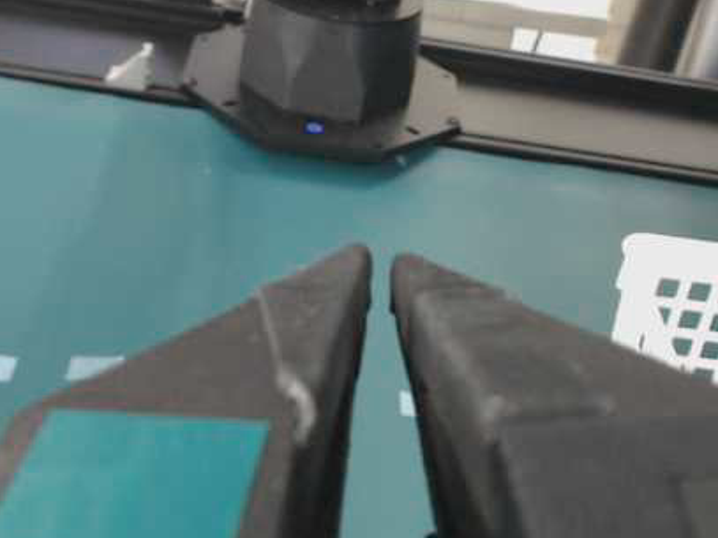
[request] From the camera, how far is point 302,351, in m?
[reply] It's roughly 0.107 metres from the lens.
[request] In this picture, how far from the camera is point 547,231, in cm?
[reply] 75.8 centimetres from the camera.
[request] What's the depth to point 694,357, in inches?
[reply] Looks like 22.0 inches.
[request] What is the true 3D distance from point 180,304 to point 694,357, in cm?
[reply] It comes to 27.0 centimetres.
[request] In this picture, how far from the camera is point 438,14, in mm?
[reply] Roughly 1442 millimetres.
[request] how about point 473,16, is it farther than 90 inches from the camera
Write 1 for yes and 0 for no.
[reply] 0
